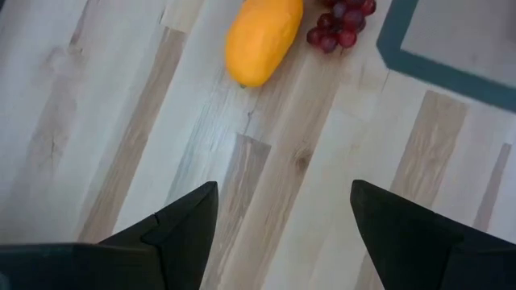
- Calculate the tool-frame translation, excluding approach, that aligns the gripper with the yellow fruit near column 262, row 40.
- 0.9 centimeters to the left, 6.6 centimeters up
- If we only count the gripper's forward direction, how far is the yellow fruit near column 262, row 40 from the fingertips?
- 16.7 centimeters
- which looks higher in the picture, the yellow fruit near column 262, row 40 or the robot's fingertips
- the yellow fruit near column 262, row 40
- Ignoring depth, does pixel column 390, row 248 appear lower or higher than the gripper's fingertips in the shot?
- lower
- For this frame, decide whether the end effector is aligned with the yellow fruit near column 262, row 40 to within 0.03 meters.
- no
